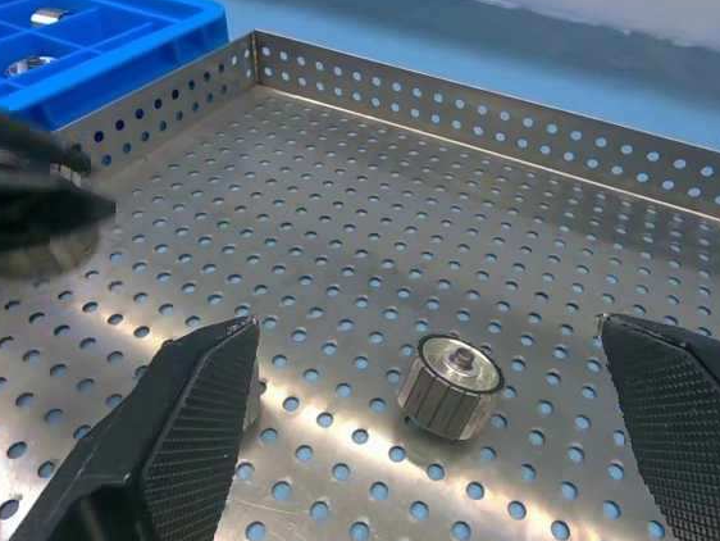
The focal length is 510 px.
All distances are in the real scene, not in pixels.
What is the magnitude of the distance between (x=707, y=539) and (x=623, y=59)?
57.7 centimetres

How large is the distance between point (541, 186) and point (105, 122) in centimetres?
28.6

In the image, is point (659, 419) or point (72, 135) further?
point (72, 135)

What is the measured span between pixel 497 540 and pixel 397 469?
0.141 feet

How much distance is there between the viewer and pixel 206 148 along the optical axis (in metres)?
0.360

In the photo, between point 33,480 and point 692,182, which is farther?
point 692,182

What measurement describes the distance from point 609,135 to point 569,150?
27 mm

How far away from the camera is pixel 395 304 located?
0.858 ft

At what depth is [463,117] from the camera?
1.220 feet

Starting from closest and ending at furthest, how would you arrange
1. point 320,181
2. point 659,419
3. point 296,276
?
point 659,419, point 296,276, point 320,181

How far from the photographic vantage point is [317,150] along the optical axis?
366mm

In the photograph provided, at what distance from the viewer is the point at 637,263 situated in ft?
0.979

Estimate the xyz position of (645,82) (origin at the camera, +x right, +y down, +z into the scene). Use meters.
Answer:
(0.287, -0.189, 0.499)

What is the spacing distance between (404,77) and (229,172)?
0.477 ft

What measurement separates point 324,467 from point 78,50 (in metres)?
0.314

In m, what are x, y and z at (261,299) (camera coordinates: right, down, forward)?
(-0.050, 0.015, 0.258)

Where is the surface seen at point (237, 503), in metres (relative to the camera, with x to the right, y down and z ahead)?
(-0.044, 0.084, 0.182)

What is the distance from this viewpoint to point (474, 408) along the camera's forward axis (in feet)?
0.612

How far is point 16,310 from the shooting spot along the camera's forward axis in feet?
0.795

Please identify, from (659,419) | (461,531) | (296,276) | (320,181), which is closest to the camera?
(659,419)

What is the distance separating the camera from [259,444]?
0.200 m

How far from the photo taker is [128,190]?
0.318 metres

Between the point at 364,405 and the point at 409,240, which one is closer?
the point at 364,405
